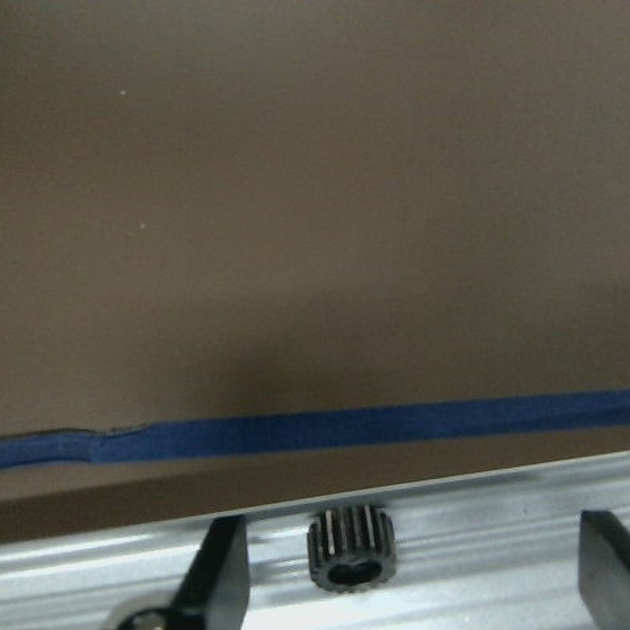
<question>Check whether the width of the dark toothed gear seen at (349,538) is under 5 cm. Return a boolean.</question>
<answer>true</answer>
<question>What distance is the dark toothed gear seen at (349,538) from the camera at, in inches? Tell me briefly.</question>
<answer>The camera is separated from the dark toothed gear seen at (349,538) by 5.8 in.</answer>
